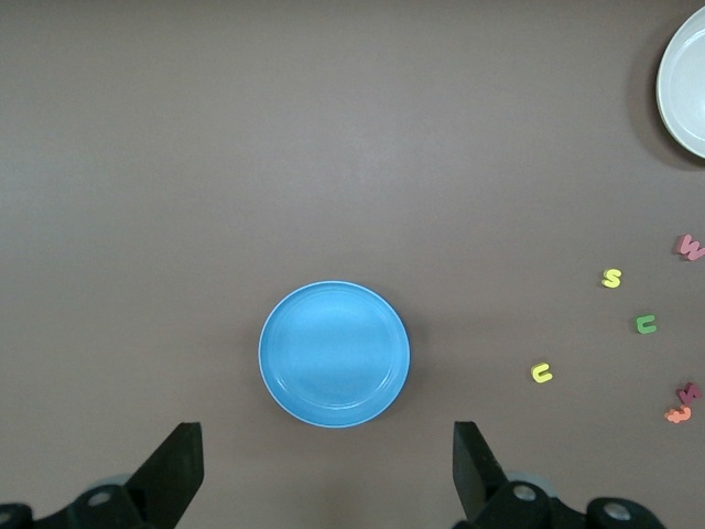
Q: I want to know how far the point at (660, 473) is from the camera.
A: Around 585 millimetres
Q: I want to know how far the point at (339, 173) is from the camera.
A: Around 555 millimetres
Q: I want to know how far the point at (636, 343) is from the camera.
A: Around 567 millimetres
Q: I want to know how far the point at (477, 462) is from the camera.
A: Around 120 millimetres
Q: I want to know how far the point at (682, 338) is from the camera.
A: Around 565 millimetres
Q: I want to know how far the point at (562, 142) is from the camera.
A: Around 542 millimetres
